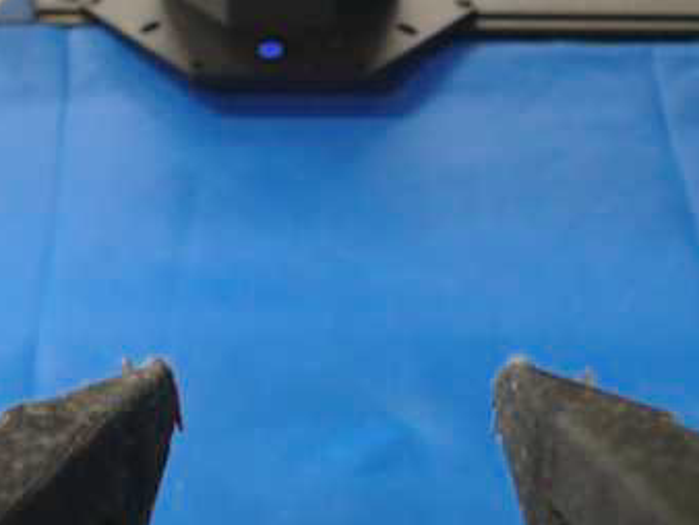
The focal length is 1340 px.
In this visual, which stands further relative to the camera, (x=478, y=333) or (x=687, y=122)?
(x=687, y=122)

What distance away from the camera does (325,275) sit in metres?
0.570

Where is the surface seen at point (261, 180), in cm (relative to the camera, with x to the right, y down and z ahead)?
(-4.0, -3.7, 61.3)

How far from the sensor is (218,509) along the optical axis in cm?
48.4

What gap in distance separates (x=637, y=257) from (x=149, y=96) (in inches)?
9.68

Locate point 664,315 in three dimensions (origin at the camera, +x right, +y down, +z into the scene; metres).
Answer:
(0.130, 0.022, 0.555)

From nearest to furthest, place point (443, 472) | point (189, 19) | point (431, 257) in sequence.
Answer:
point (443, 472)
point (431, 257)
point (189, 19)

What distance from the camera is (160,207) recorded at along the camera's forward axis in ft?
1.966

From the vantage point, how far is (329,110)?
2.134 ft

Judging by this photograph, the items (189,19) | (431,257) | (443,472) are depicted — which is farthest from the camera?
(189,19)

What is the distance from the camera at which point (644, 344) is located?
0.543 m

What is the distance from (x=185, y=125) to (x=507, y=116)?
154mm

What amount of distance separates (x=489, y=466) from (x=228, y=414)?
0.334 ft

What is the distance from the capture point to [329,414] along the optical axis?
20.30 inches

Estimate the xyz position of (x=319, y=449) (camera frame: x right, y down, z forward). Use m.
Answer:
(-0.011, 0.071, 0.504)

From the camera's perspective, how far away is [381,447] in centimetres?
50.4

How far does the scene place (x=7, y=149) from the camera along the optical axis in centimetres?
62.5

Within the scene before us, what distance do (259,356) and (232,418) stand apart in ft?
0.108

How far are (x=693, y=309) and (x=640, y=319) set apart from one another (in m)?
0.024

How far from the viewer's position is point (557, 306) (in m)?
0.558

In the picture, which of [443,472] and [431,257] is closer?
[443,472]

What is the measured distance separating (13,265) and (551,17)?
30.1cm
